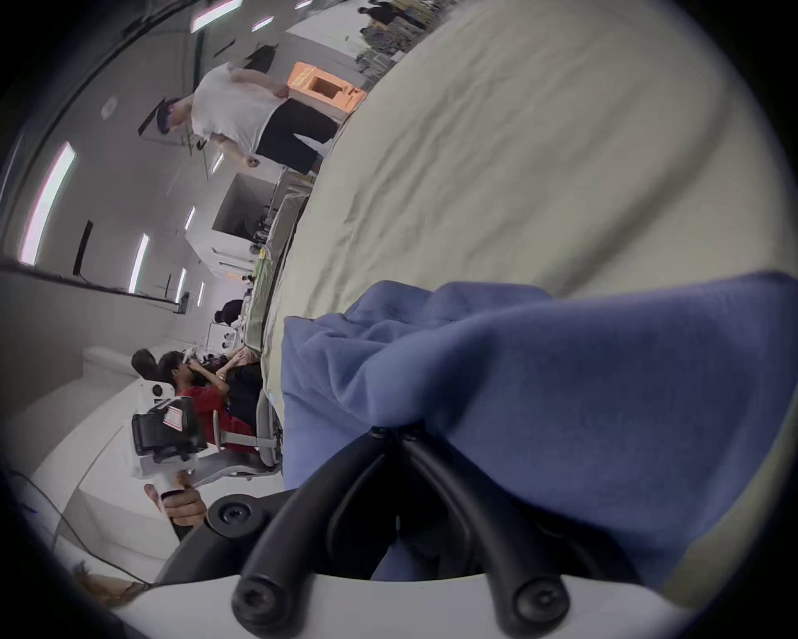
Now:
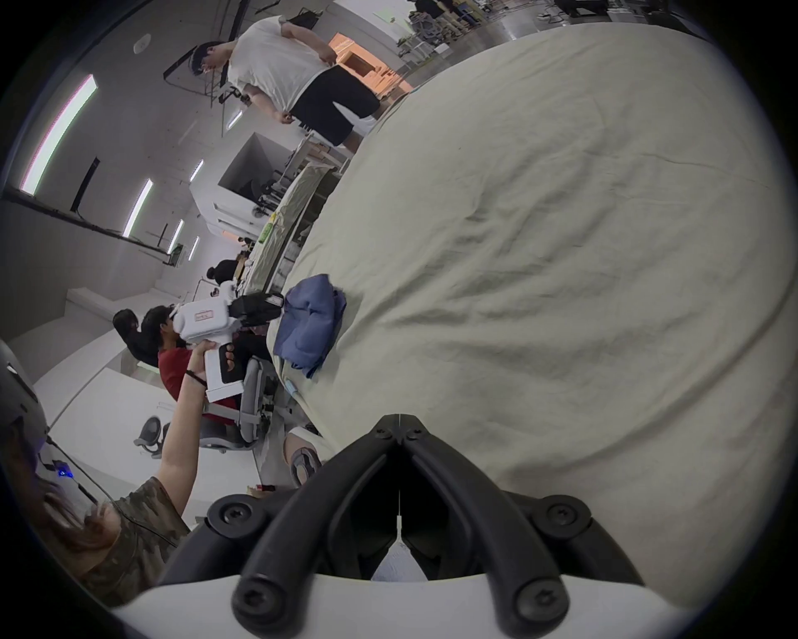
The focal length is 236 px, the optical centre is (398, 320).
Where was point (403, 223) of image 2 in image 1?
[322, 239]
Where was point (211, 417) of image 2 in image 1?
[231, 446]
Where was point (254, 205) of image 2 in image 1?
[251, 243]
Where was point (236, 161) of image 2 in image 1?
[225, 203]
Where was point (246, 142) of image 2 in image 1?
[231, 184]
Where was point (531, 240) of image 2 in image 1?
[374, 225]
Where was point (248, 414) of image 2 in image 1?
[265, 438]
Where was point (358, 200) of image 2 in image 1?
[308, 225]
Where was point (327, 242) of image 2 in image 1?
[291, 268]
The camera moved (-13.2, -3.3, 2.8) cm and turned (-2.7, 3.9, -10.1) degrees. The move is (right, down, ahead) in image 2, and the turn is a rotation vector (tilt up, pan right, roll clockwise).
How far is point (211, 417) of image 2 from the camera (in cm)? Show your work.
Match in image 1: (231, 446)
Lens distortion: too large to triangulate
Depth by eye ~ 106.5 cm
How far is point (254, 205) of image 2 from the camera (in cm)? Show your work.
Match in image 1: (251, 243)
Lens distortion: too large to triangulate
Depth by eye ~ 485.5 cm
